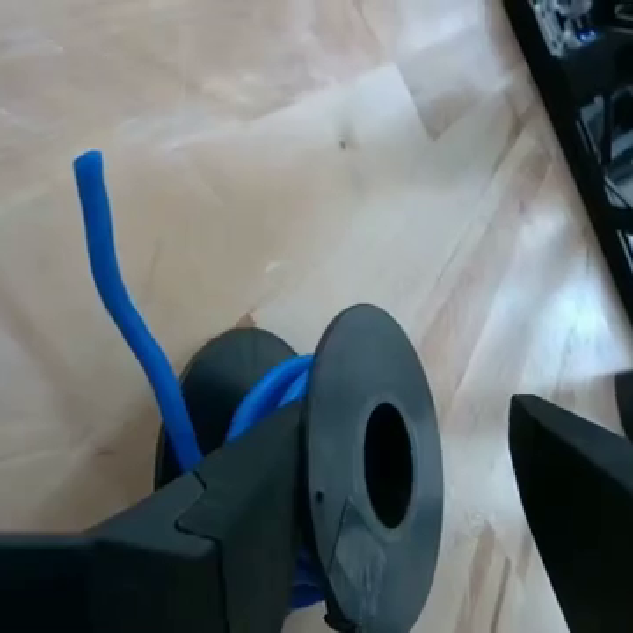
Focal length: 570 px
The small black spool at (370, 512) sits 1.8 cm from the gripper's fingertips.
